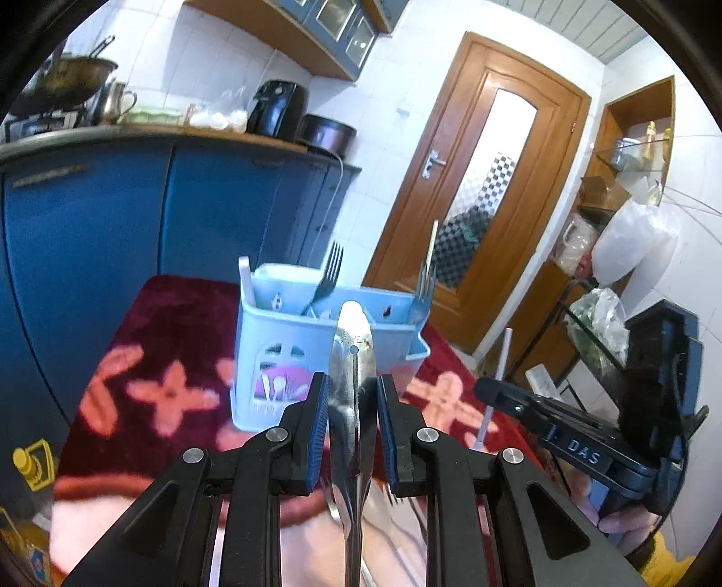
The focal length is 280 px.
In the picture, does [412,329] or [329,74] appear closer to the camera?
[412,329]

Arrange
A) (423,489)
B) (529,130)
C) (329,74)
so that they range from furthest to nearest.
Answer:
1. (329,74)
2. (529,130)
3. (423,489)

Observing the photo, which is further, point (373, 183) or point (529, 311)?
point (373, 183)

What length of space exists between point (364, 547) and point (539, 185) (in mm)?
1742

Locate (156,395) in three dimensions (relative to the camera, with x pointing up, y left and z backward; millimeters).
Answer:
(-89, 207, -225)

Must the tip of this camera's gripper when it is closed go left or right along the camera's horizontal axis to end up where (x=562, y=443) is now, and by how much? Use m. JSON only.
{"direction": "right", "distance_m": 0.104}

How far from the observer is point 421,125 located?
1305 mm

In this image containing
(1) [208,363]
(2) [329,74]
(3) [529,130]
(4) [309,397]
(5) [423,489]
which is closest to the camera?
(5) [423,489]

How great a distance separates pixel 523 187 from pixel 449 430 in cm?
151.6

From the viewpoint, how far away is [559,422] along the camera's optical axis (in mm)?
108

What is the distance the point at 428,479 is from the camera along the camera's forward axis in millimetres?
66

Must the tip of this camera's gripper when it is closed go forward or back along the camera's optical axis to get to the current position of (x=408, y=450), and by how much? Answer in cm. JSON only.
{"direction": "back", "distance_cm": 5.6}

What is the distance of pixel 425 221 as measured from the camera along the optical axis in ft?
5.002

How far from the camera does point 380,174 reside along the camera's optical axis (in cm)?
148.9

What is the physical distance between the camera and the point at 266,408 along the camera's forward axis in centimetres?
23.4

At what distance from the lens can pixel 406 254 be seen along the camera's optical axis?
1.638 metres

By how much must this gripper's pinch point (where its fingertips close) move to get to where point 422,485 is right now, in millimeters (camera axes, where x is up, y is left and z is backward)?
(-15, -19, 65)

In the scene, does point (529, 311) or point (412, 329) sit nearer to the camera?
point (412, 329)

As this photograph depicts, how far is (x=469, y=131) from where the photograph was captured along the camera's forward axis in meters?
1.238

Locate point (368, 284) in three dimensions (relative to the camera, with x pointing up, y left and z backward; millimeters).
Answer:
(158, -85, -1778)

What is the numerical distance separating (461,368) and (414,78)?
1.618m

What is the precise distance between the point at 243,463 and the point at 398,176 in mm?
1642

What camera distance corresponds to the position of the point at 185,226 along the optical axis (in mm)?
578

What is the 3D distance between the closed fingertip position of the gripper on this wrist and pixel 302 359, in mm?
93

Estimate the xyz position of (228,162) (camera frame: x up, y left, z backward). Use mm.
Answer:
(379, 330, -596)

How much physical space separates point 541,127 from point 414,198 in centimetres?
93.8

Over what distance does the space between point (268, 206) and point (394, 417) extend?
0.958 meters
